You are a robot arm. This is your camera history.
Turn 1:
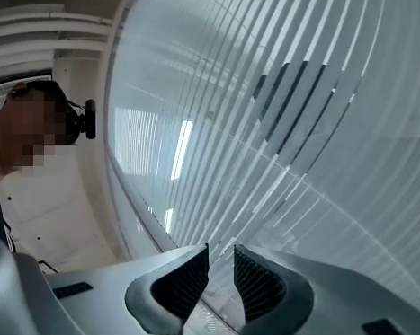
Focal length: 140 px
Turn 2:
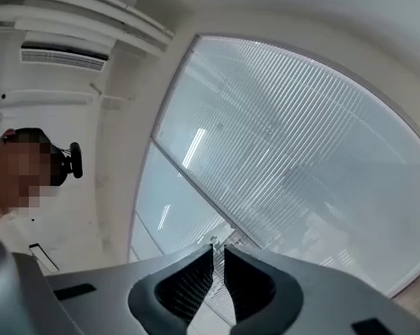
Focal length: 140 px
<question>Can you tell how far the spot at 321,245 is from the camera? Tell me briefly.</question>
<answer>523 mm, roughly.</answer>
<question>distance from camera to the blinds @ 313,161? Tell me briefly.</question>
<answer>Close to 557 mm.</answer>
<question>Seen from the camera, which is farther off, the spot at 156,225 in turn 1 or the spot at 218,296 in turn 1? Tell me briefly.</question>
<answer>It would be the spot at 156,225 in turn 1.</answer>
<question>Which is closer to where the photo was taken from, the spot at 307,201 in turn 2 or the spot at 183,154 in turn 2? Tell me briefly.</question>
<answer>The spot at 307,201 in turn 2 is nearer the lens.</answer>
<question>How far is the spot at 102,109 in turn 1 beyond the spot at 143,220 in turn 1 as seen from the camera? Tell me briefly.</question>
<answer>Approximately 229 mm.</answer>
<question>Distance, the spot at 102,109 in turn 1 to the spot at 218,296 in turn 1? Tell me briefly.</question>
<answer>Roughly 1193 mm in a straight line.</answer>
